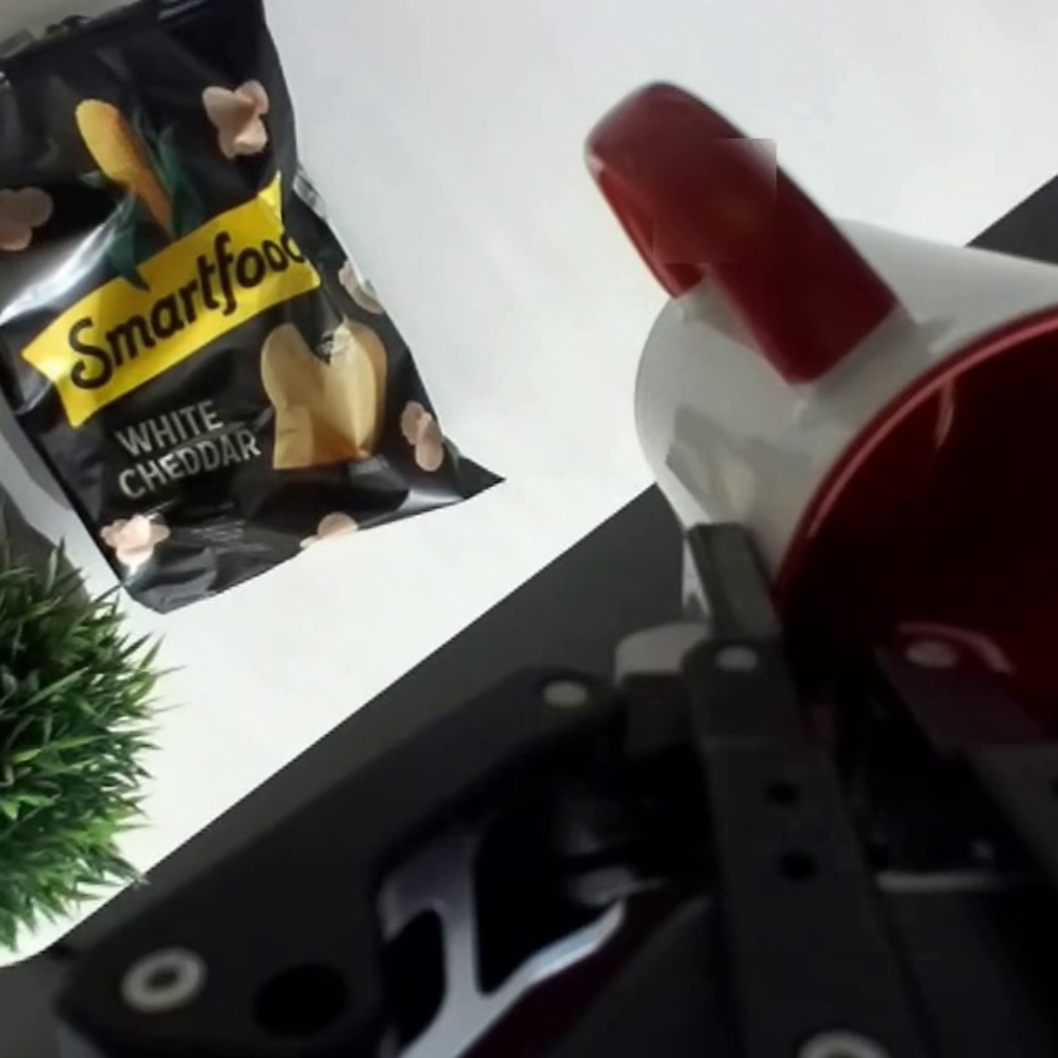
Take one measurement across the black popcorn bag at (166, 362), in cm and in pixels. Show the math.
Real span ≈ 16.2 cm
Edge pixels: (13, 45), (266, 569)
Apparent span = √((266 − 13)² + (569 − 45)²) = 582 px
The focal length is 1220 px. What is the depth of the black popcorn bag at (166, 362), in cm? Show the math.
Depth = focal length × real span ÷ apparent span = 1220 × 16.2 ÷ 582 = 34.0 cm
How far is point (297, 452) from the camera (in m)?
0.355
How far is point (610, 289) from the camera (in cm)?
38.7
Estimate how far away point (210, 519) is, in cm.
36.4
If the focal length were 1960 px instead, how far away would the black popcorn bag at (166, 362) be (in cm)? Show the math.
Depth = focal length × real span ÷ apparent span = 1960 × 16.2 ÷ 582 = 54.6 cm
